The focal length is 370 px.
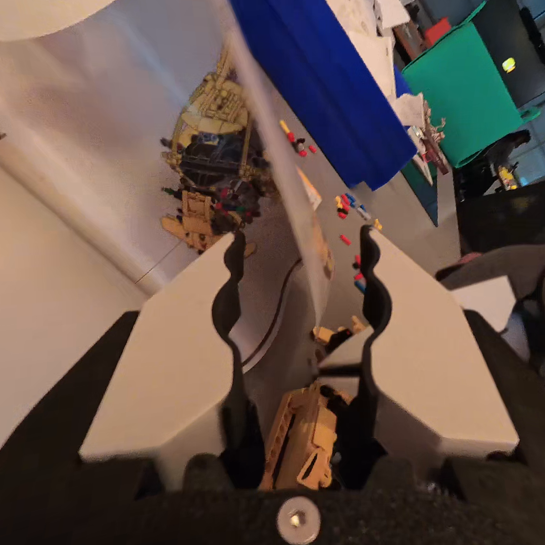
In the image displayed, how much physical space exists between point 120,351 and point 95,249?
11.2 cm

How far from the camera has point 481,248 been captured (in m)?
1.20

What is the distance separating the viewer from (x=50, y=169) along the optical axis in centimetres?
17.0

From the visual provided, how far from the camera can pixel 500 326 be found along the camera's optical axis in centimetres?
16.8

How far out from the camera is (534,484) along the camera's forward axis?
0.05m

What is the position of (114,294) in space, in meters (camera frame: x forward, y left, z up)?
(0.170, 0.068, -0.009)

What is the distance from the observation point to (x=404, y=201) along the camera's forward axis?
2.150 feet

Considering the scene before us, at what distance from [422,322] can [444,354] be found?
0.035 feet

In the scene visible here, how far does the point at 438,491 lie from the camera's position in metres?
0.06

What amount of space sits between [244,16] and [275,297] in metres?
0.35

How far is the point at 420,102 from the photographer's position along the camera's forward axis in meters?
0.42

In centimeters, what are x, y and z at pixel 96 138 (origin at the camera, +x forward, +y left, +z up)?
(18.5, 8.3, 6.5)

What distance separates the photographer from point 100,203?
0.18 m

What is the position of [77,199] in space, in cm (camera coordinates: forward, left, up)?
(17.4, 8.6, 3.4)

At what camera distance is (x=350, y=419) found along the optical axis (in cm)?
22.1
